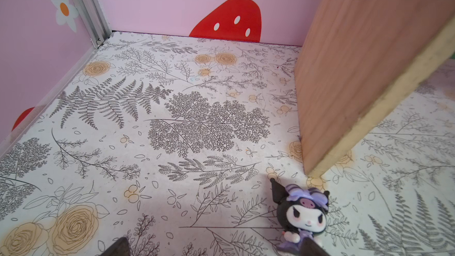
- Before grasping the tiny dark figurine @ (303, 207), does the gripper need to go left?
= No.
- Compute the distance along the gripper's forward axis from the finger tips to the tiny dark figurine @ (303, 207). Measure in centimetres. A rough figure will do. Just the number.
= 4
